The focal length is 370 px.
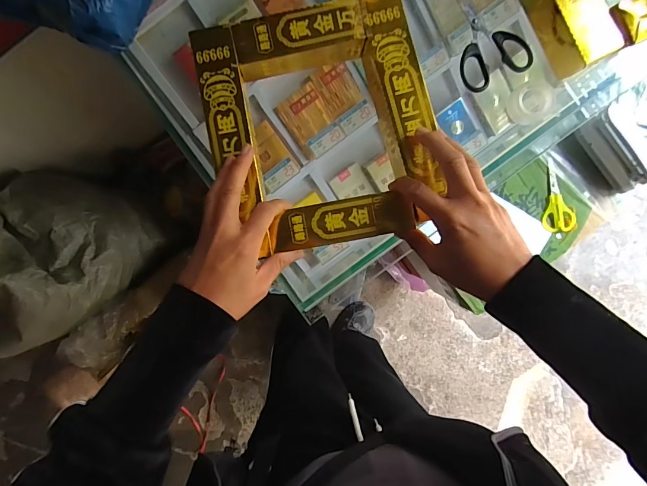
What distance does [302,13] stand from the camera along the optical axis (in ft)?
1.162

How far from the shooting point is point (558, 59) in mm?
402

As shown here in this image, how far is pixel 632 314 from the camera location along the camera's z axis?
129.4 cm

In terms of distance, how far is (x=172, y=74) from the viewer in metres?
0.496

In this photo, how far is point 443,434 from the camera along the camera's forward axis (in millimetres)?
423

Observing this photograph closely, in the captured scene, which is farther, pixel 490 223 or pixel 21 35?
pixel 21 35

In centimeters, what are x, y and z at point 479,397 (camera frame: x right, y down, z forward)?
(52.9, 52.5, 127.8)

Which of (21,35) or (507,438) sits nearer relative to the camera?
(507,438)

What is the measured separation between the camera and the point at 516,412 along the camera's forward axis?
126.2cm

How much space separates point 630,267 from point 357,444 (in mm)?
1318

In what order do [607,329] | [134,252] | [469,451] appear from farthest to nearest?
1. [134,252]
2. [469,451]
3. [607,329]

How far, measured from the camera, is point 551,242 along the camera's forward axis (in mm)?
649

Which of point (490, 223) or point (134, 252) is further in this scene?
point (134, 252)

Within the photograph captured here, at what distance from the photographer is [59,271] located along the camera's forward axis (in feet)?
2.693

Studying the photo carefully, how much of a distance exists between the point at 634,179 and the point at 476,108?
27.8 centimetres

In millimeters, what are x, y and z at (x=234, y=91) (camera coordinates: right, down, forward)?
(-88, -148, 356)

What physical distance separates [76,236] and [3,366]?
855 mm

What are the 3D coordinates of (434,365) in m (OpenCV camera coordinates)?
(0.378, 0.417, 1.276)

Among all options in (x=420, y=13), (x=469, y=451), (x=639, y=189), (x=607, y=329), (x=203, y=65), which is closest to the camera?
(x=607, y=329)

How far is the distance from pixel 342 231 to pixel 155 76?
0.337 metres

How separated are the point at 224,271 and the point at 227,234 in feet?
0.108

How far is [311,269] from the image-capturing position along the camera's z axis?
0.610m

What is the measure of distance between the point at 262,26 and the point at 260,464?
49.4 centimetres
